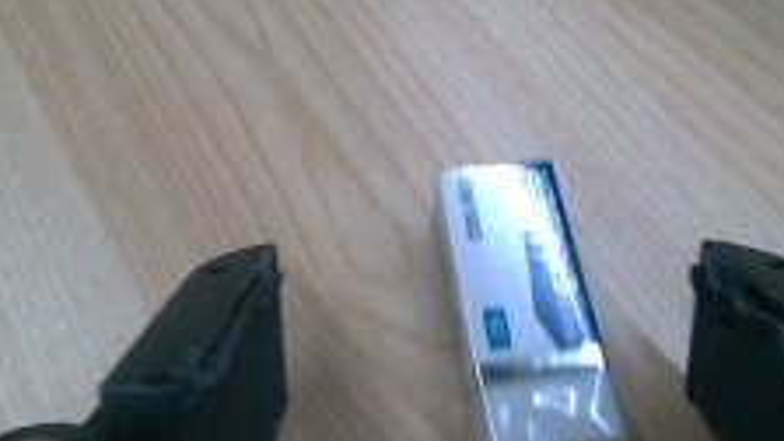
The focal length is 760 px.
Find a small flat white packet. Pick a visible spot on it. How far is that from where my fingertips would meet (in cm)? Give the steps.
Where the fingertips would meet: pixel (485, 289), depth ≈ 11.2 cm
Small flat white packet: pixel (523, 285), depth ≈ 10.2 cm
Forward = object depth - fingertip depth = 10.2 - 11.2 = -1.0 cm
Right of the fingertips ≈ 0.4 cm
Down from the fingertips ≈ -0.1 cm
Straight-line distance = √(forward² + right² + down²) = √((-1.0)² + 0.4² + (-0.1)²) = 1.1 cm
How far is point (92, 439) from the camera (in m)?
0.063
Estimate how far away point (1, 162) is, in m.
0.127
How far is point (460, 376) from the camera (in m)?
0.108
